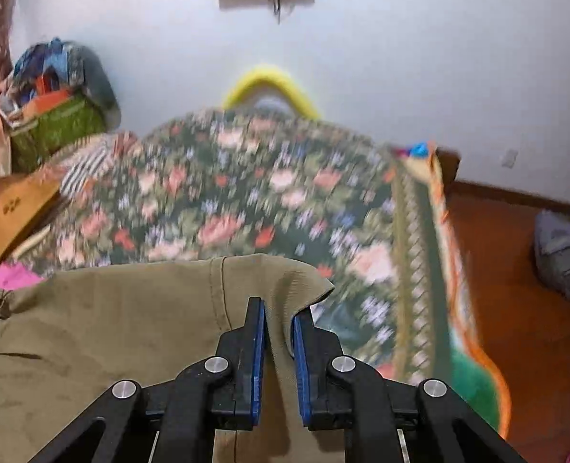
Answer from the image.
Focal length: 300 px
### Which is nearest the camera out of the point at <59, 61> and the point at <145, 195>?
The nearer one is the point at <145, 195>.

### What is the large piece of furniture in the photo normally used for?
sleeping

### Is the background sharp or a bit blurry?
a bit blurry

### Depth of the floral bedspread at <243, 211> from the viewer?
Approximately 424 mm.

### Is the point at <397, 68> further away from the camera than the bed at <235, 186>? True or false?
true

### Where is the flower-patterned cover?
The flower-patterned cover is on the bed.

